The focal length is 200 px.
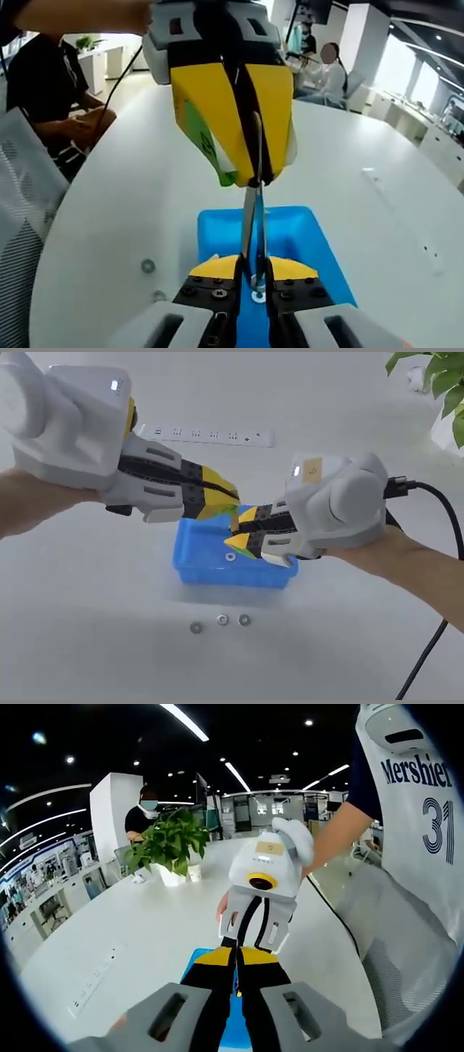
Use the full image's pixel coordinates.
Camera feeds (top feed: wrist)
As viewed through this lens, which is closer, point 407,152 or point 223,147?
point 223,147

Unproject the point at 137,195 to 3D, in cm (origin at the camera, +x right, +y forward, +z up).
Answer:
(-13.2, 25.6, -3.1)

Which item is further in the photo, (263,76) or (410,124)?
(410,124)

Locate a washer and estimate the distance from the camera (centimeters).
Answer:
[259, 297], 16.8 centimeters

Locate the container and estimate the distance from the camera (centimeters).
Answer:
[300, 237], 21.0 centimeters

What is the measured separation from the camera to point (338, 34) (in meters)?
2.982

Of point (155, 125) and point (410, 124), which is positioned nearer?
point (155, 125)

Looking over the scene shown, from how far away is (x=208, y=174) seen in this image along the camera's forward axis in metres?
0.314

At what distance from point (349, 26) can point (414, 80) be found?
2.294 metres

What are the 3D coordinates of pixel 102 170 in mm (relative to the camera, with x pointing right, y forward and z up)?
(-216, 282, 3)

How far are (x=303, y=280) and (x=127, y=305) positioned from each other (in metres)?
0.172

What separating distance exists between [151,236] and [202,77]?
7.59 inches

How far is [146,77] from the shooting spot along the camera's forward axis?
10.807 feet

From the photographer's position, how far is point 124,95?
97.54 inches

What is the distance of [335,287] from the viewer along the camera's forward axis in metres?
0.146

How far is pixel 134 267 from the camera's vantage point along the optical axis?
179mm

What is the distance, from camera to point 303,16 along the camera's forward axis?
1.292m

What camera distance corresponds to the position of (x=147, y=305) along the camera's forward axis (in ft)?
0.493

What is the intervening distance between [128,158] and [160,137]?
0.087 meters
